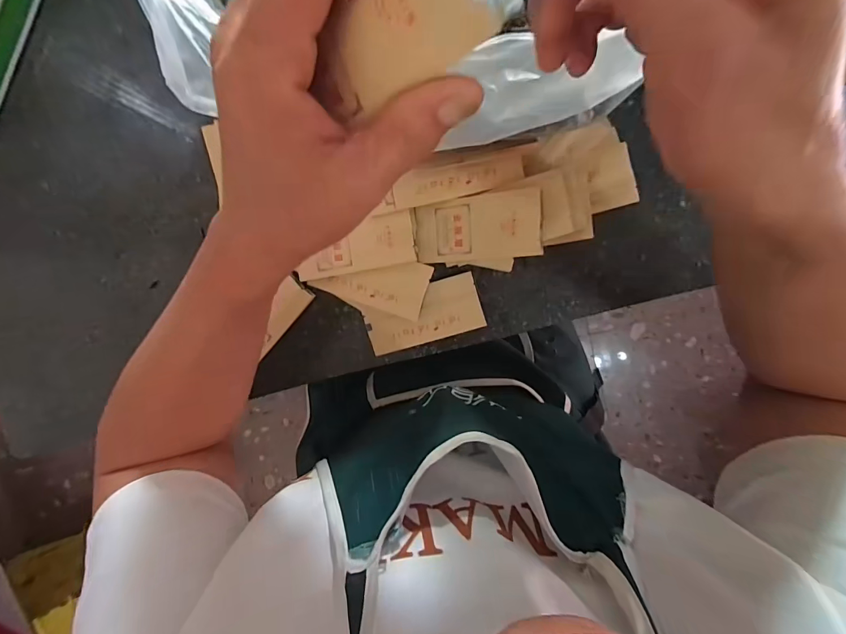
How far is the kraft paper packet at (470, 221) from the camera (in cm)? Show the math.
Edge pixels: (415, 236), (540, 219)
Real span ≈ 10.6 cm
Apparent span = √((540 − 415)² + (236 − 219)²) = 126 px
Focal length ≈ 400 px
Distance = focal length × real span ÷ apparent span = 400 × 10.6 ÷ 126 = 33.7 cm
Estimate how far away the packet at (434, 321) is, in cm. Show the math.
Edge pixels: (367, 331), (479, 298)
Real span ≈ 10.8 cm
Apparent span = √((479 − 367)² + (331 − 298)²) = 117 px
Distance = focal length × real span ÷ apparent span = 400 × 10.8 ÷ 117 = 36.9 cm
